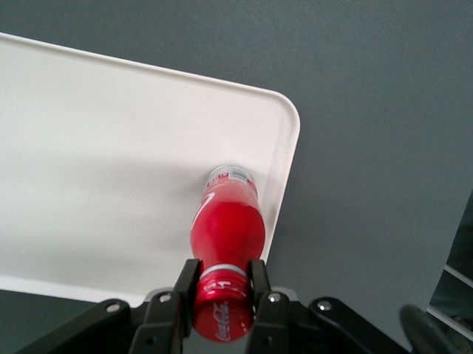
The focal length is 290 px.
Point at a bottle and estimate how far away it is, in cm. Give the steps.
Position in the image: (228, 221)
Edge pixels: (193, 253), (261, 253)
Size in the image = 261 - 193 = 68 px
Physical size ≈ 3.9 cm
Depth = focal length · physical size / size in the image = 290 · 3.9 / 68 = 16.6 cm
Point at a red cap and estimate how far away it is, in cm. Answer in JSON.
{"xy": [223, 313], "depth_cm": 11.7}
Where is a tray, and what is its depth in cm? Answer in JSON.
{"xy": [96, 169], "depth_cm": 28.3}
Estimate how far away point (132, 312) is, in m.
0.106
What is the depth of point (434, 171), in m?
0.307
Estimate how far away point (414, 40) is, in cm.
27.0
